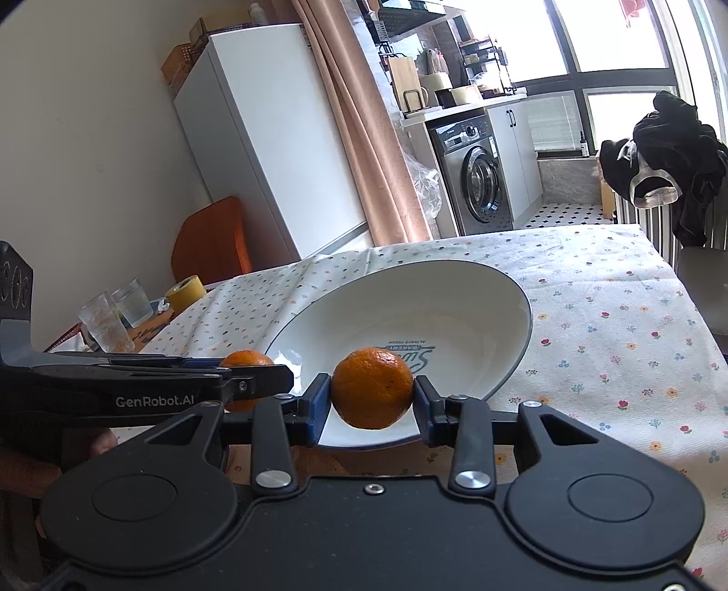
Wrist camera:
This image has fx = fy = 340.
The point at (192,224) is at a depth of 1.272 meters.
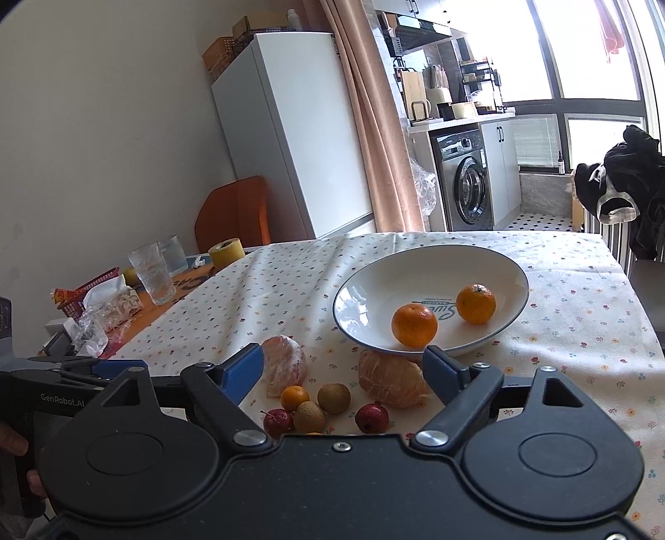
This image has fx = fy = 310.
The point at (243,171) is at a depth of 1.390 meters.
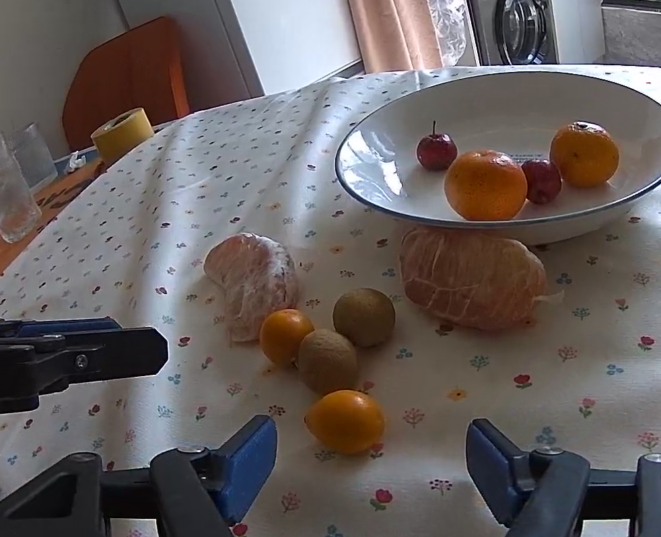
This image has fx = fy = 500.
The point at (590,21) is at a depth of 2.108 meters.
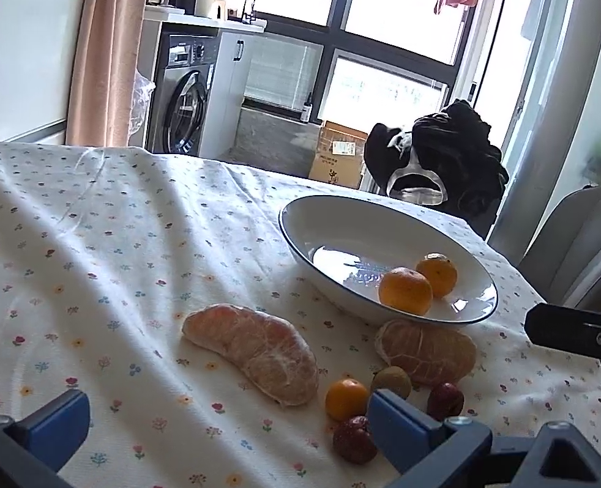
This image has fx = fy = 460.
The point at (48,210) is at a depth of 0.369 meters.
